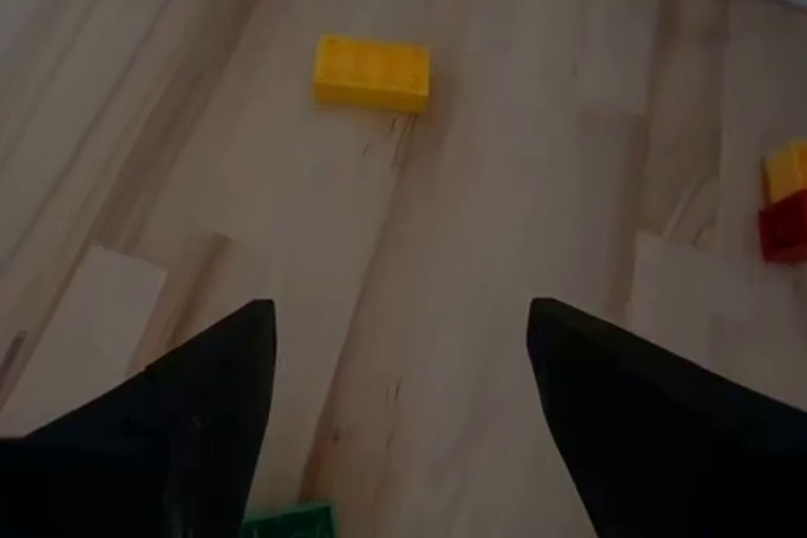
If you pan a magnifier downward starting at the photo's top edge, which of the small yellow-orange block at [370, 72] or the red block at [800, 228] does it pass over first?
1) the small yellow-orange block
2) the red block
1) the small yellow-orange block
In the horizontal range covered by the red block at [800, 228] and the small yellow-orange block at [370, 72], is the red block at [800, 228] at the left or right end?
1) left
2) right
2) right
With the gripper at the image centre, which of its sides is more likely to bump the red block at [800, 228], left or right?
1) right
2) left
1) right
